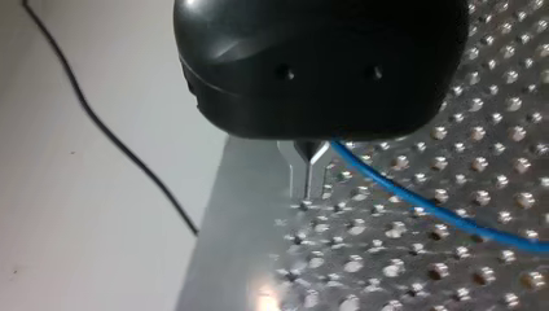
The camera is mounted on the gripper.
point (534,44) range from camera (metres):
0.24
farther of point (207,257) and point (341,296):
point (207,257)
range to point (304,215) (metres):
0.22
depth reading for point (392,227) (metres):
0.21
